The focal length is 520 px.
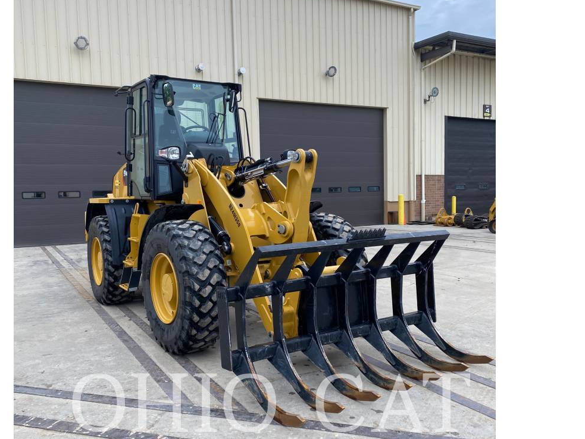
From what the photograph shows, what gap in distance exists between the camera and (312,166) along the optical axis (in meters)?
4.35

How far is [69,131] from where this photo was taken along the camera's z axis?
12493 mm

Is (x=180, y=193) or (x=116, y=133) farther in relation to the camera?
(x=116, y=133)

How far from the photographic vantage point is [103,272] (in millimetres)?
6234

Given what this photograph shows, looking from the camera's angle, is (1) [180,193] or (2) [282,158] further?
(1) [180,193]

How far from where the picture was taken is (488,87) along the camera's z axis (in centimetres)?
1993

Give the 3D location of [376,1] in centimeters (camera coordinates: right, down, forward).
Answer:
(265, -694, 1718)

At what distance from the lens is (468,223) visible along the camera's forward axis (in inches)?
646

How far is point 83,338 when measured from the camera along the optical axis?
5.03 m

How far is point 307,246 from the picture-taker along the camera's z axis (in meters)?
3.67

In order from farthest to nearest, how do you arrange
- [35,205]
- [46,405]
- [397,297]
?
1. [35,205]
2. [397,297]
3. [46,405]

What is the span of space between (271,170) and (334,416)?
2189mm

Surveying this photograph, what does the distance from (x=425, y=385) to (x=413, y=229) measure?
1335cm

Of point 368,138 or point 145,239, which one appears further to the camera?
point 368,138

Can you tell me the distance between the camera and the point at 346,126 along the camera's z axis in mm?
16980

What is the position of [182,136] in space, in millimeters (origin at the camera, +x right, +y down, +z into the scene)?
(-1201, -914, 5708)

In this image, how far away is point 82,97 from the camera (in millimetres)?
12704

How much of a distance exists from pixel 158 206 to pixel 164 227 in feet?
5.57

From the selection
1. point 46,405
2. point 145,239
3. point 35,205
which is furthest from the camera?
point 35,205

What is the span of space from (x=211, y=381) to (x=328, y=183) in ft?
42.5

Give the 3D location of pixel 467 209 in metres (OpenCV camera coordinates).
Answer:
(5.71, -0.30, 17.64)

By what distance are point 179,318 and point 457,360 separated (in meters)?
2.26

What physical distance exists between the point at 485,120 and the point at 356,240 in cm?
1787
